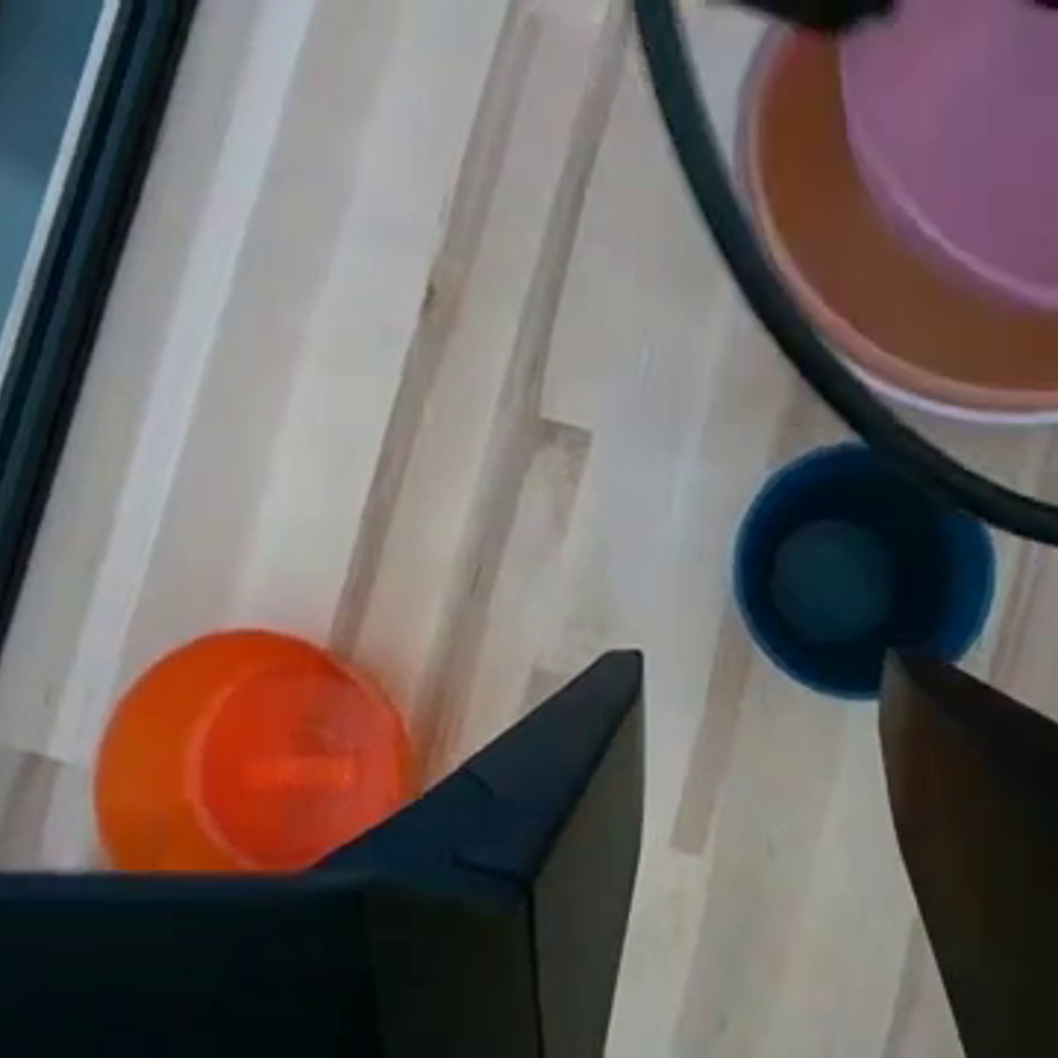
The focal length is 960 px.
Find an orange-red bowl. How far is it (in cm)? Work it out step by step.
Location: (248, 747)
Edge pixels: (98, 749), (412, 749)
Span in the image = 412 - 98 = 314 px
Physical span: about 12.0 cm
Distance from the camera = focal length * physical span / span in the image = 960 * 12.0 / 314 = 36.7 cm
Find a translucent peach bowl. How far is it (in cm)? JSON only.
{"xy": [897, 295], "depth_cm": 31.1}
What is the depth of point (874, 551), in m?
0.370
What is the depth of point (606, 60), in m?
0.417
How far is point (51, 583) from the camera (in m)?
0.415
